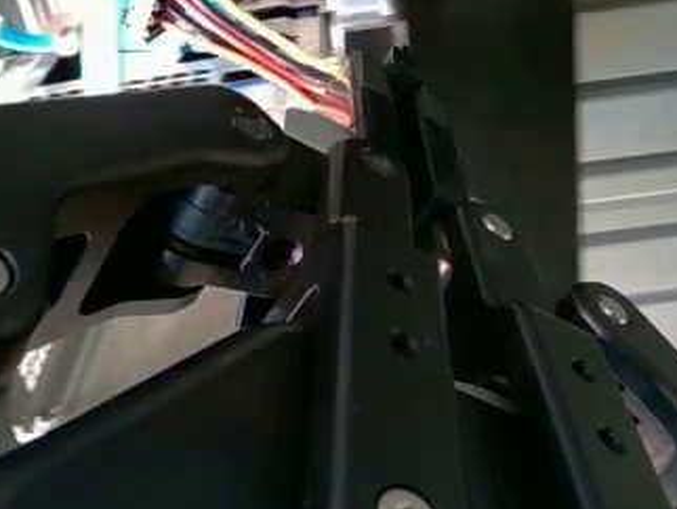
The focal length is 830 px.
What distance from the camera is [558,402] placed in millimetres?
91

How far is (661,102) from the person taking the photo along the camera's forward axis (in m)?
0.364

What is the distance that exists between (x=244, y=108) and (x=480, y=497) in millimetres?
62

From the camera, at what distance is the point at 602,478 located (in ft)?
0.270

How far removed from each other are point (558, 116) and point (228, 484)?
0.128 m

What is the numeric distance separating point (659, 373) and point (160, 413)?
0.242 ft

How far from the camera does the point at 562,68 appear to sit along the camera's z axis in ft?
0.557

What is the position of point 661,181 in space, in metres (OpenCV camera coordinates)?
(0.150, -0.034, 0.388)

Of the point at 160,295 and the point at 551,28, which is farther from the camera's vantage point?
the point at 551,28

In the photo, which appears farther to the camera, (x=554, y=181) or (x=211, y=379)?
(x=554, y=181)

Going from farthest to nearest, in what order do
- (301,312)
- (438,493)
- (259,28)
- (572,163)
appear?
(572,163)
(259,28)
(301,312)
(438,493)

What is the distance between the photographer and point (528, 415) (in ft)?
0.306

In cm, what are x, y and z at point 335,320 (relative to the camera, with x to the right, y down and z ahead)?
(0.0, 0.7, 8.6)

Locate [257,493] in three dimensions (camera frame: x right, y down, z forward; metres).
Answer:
(-0.007, 0.020, 0.072)

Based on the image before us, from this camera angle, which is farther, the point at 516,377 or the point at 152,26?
the point at 152,26

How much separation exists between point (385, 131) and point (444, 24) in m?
0.040

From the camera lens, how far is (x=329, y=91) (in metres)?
0.156

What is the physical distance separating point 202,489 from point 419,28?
11.8 centimetres

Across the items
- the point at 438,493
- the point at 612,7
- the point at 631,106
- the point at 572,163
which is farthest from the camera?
the point at 631,106

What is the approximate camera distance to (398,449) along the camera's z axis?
0.074m

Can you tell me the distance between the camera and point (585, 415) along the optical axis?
0.090m

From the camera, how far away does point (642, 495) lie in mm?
84
